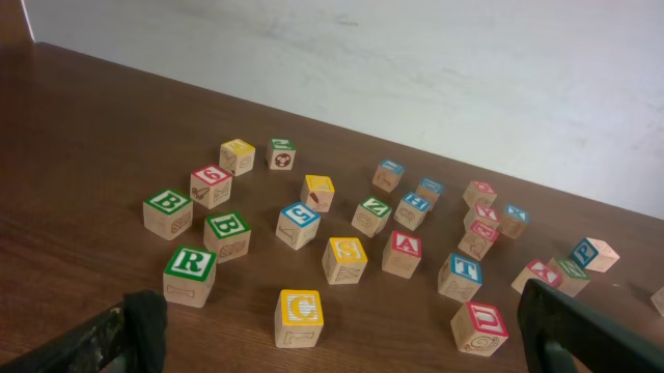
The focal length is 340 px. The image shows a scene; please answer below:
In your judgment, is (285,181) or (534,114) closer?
(285,181)

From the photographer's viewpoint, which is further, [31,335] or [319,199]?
[319,199]

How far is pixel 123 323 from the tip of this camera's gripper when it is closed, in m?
0.05

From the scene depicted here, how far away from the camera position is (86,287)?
0.24 m

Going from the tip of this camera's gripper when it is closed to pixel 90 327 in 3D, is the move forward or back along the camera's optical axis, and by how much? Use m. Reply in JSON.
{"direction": "back", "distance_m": 0.027}

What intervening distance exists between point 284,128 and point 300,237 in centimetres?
27.0

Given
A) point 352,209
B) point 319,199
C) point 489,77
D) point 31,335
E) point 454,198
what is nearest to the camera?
point 31,335

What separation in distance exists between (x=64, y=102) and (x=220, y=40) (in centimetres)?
24.0

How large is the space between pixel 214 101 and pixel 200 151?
6.60 inches

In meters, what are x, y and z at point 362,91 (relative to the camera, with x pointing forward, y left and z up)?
(0.574, -0.051, 0.163)

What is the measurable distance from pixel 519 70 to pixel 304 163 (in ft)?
1.22

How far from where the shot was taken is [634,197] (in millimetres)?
628

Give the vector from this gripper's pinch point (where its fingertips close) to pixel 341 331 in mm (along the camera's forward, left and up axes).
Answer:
(176, -9, -83)

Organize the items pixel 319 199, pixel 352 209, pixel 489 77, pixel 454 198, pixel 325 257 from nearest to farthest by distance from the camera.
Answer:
pixel 325 257 → pixel 319 199 → pixel 352 209 → pixel 454 198 → pixel 489 77

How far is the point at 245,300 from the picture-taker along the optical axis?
0.27 meters

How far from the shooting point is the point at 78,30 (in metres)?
0.57

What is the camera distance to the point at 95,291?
24.4 cm

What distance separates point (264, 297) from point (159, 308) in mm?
203

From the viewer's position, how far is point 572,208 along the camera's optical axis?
582mm

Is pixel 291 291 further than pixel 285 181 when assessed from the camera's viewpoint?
No

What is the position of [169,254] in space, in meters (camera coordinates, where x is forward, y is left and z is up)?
(0.288, 0.140, -0.058)

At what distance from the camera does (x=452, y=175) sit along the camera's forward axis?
0.57 m

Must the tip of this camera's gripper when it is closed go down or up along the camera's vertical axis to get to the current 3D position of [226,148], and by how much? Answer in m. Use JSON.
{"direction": "up", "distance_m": 0.079}

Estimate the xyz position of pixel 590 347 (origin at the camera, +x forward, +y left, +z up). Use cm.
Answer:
(6.4, -5.0, -3.1)

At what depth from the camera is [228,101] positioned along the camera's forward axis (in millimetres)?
578

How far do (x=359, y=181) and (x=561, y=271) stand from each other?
0.26 metres

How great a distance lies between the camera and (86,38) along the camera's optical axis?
1.876ft
